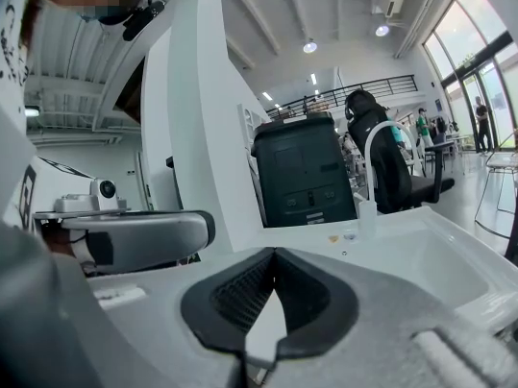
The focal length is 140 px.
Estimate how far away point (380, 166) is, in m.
0.833
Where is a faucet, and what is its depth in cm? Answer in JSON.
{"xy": [368, 167], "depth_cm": 39.1}
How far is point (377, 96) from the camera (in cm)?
444.4
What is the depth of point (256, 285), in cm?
8.0
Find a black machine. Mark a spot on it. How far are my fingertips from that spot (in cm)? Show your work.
Where the fingertips would meet: pixel (266, 242), depth ≈ 10.7 cm
Black machine: pixel (303, 179), depth ≈ 81.4 cm
Ahead = object depth − fingertip depth = 81.4 − 10.7 = 70.7 cm
Right of the fingertips ≈ 16.3 cm
Down from the fingertips ≈ -2.4 cm
Straight-line distance = √(ahead² + right² + down²) = √(70.7² + 16.3² + (-2.4)²) = 72.6 cm
